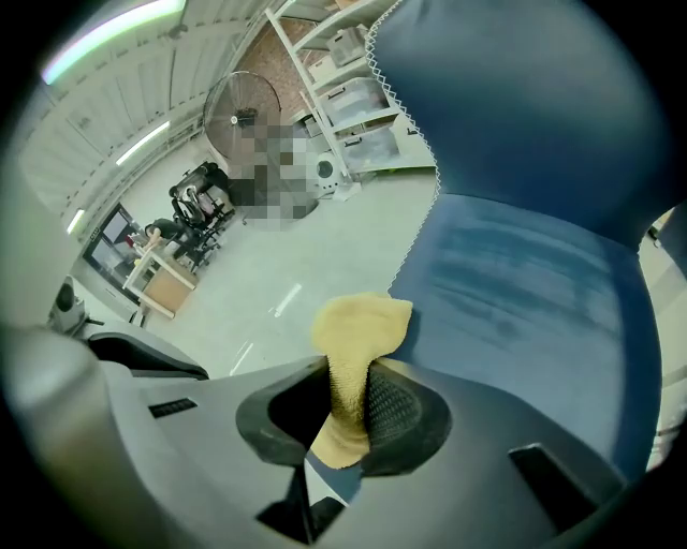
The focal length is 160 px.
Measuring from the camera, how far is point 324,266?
95.6cm

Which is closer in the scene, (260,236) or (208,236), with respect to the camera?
(260,236)

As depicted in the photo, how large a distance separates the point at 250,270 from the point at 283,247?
1.212 feet

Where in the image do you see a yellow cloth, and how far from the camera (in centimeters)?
(360, 323), 10.9 centimeters

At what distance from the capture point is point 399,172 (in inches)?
55.51

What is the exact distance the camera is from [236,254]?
5.543ft

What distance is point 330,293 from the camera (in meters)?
0.812

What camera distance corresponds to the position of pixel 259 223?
205.5cm

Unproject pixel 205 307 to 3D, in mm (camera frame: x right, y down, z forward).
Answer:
(-1359, 323, 1267)

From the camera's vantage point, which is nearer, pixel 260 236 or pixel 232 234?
pixel 260 236

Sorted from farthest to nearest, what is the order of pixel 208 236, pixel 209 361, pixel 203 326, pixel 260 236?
1. pixel 208 236
2. pixel 260 236
3. pixel 203 326
4. pixel 209 361

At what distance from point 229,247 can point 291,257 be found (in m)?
1.564

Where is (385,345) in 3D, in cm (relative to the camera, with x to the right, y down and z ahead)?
(2.8, 5.0, 10.4)

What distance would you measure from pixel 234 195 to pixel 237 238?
667 millimetres

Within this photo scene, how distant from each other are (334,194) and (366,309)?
1660mm

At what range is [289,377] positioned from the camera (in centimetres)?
7.3

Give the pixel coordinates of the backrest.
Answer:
(526, 98)

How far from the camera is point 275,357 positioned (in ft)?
2.266

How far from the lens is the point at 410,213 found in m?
0.953
